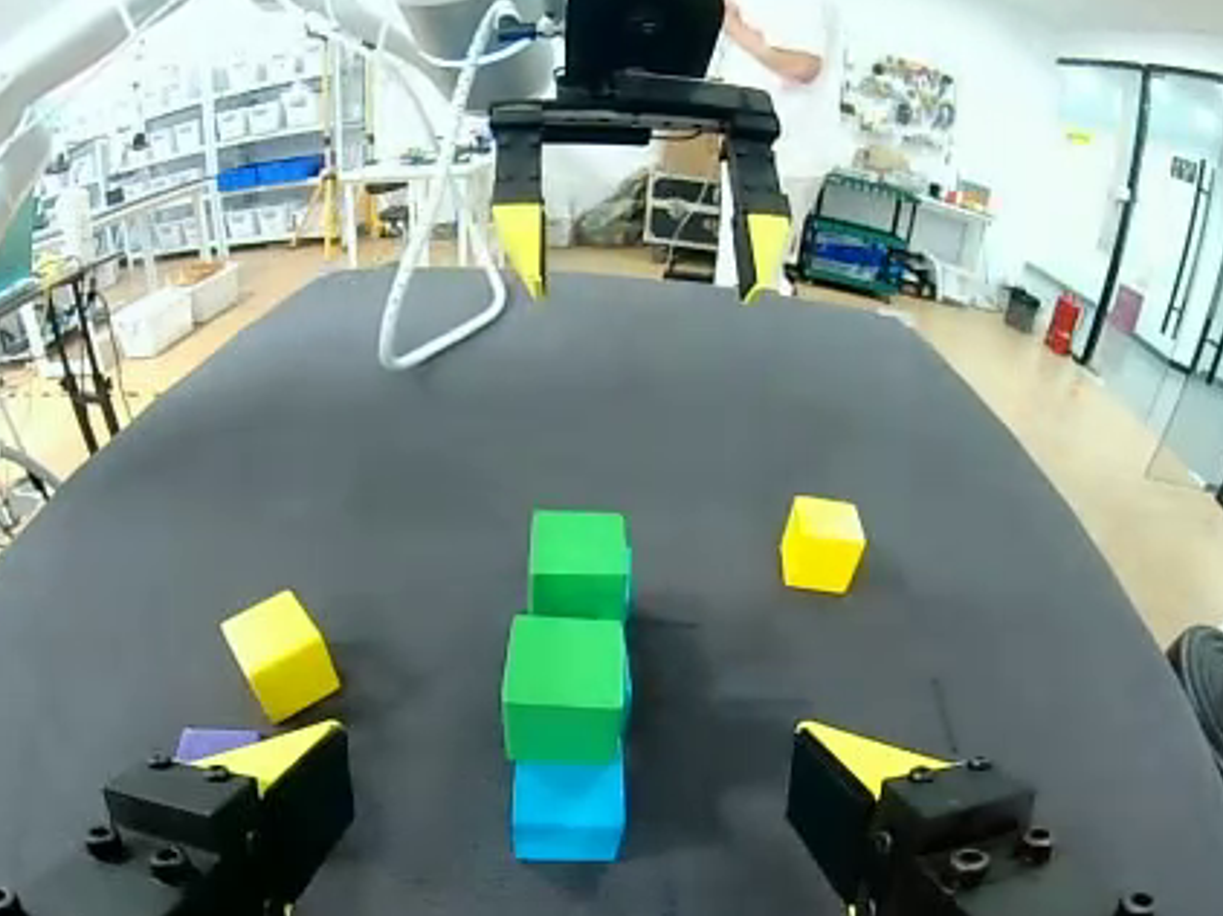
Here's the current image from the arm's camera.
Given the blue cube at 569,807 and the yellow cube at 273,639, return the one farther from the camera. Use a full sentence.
Given the blue cube at 569,807 and the yellow cube at 273,639, the farther one from the lens is the yellow cube.
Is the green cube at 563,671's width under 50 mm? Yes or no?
yes
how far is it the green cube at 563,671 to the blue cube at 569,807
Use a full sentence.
The direct distance between the green cube at 563,671 and the blue cube at 569,807 works out to 39 mm.
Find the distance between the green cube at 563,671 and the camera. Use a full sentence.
The scene depth at the green cube at 563,671 is 151 mm.
